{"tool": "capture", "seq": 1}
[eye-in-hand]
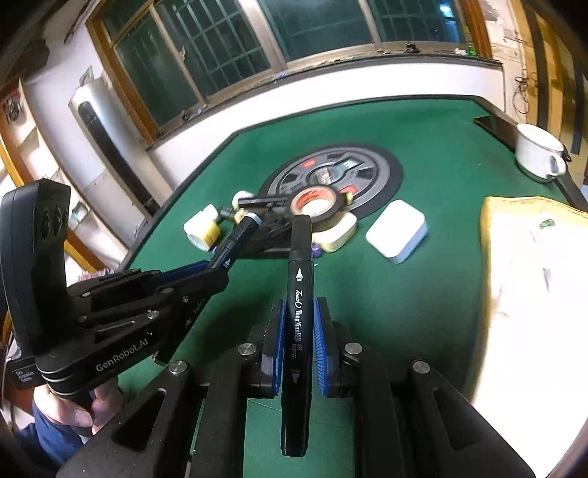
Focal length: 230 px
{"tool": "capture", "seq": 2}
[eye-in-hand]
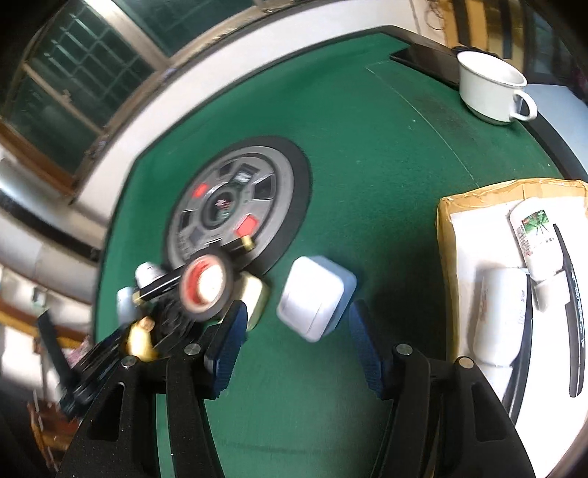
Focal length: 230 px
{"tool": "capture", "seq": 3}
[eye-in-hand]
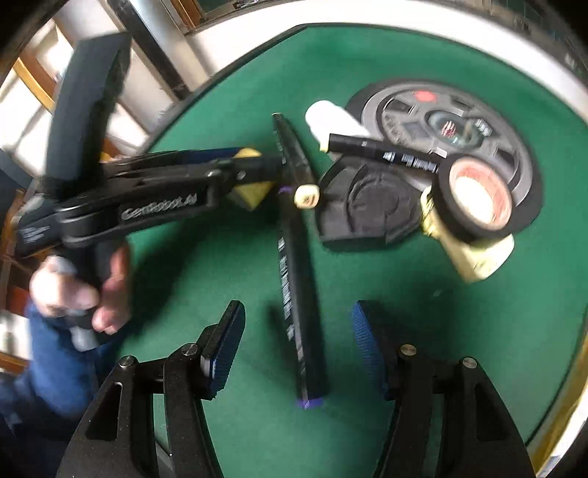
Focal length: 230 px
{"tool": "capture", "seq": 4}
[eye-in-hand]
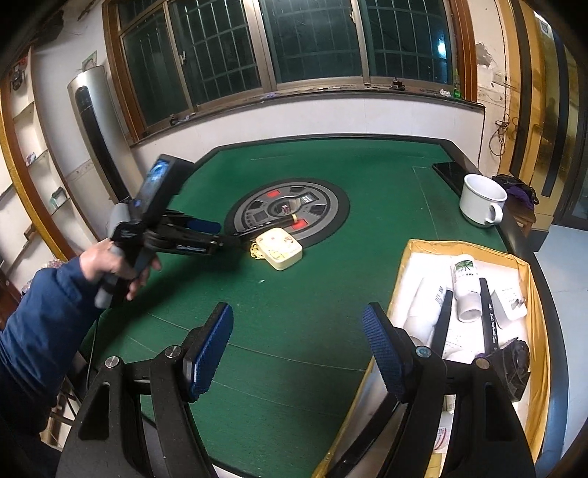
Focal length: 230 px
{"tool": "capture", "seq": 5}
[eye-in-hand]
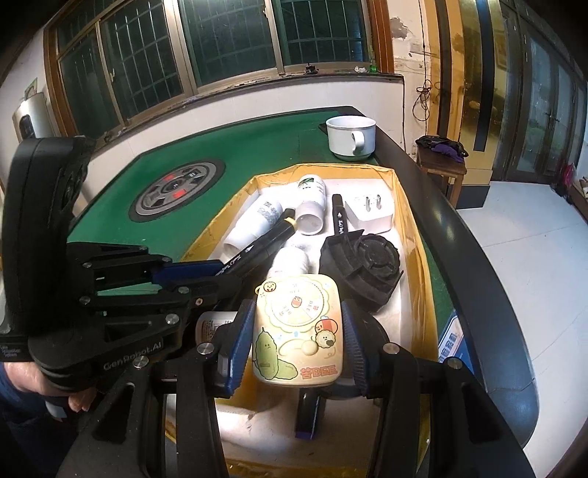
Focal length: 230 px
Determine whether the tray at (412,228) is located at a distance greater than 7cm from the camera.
yes
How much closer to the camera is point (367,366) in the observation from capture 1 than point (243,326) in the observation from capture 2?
4.1cm
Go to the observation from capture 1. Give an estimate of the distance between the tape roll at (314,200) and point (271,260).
approximately 8.3cm
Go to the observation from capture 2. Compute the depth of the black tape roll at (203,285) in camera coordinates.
approximately 17.1cm
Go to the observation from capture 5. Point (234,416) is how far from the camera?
approximately 11.9cm
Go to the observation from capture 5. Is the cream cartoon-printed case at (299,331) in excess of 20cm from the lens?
no
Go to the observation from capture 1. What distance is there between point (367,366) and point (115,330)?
approximately 11.2cm
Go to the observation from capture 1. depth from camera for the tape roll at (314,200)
approximately 23.7cm
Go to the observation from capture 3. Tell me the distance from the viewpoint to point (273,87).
approximately 26.9cm
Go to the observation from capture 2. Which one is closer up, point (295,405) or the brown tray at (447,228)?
the brown tray at (447,228)
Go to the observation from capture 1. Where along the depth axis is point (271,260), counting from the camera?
approximately 25.6cm
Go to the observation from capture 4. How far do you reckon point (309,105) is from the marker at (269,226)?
approximately 115.3cm
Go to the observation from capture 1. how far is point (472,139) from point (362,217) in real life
approximately 29.2cm
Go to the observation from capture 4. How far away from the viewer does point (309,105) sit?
approximately 115.2cm
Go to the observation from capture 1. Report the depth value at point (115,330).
approximately 7.8cm
